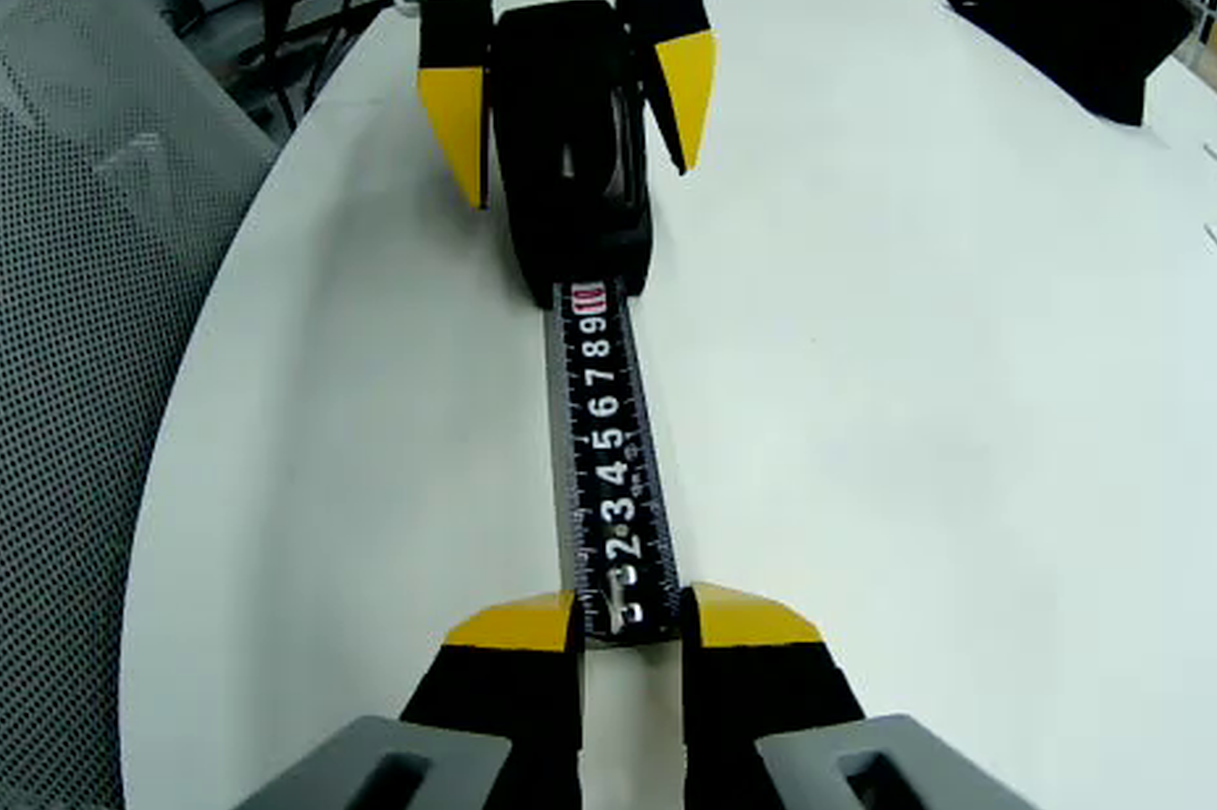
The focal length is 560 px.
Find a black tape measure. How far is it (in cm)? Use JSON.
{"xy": [615, 525], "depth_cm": 12.8}
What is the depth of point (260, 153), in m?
0.27
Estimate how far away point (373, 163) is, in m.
0.26
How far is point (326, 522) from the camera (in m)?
0.14
